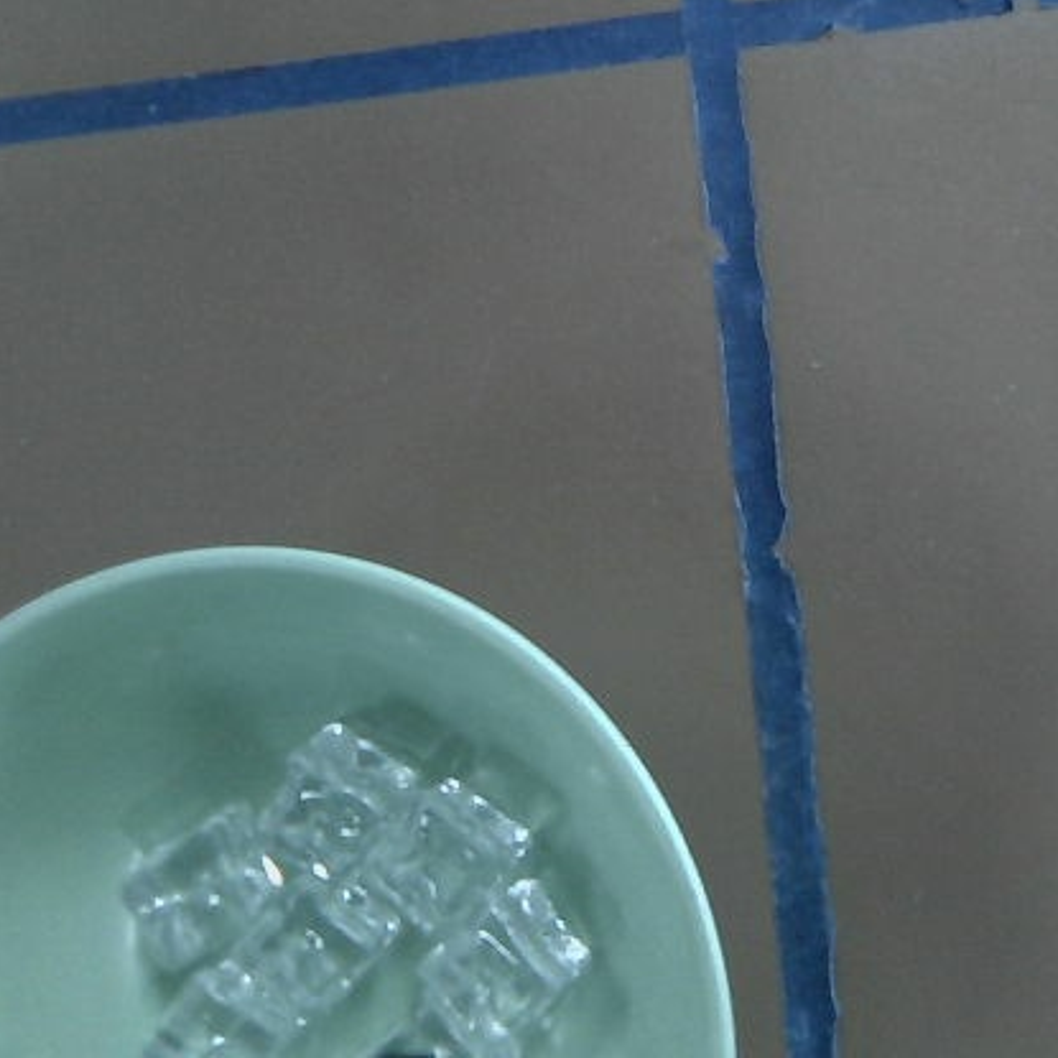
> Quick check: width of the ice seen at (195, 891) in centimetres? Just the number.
2.4
